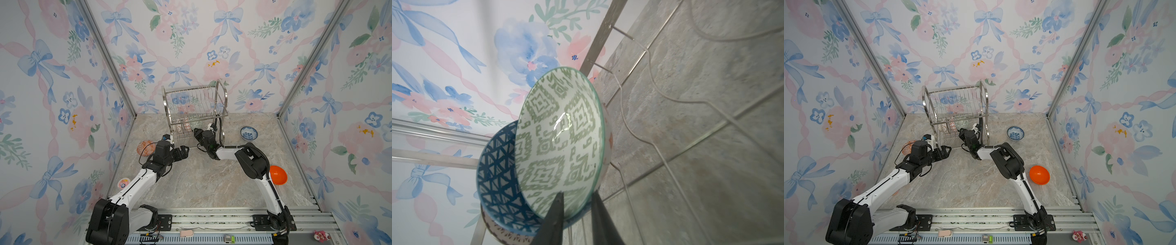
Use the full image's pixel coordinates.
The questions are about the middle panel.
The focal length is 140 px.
Q: how should u move the fingers to reach the green-patterned bowl at (559, 132) (side, height, depth)
A: left: 18 millimeters, then up: 12 millimeters, then forward: 68 millimeters
Q: Give the lateral move that would center the gripper on the blue triangle-patterned bowl at (497, 175).
1) left: 77 millimeters 2) right: 77 millimeters
A: 1)
Q: How far does the TCP still need to travel forward to reach the level of the blue triangle-patterned bowl at (497, 175)?
1) 65 millimeters 2) 110 millimeters 3) 38 millimeters
A: 3)
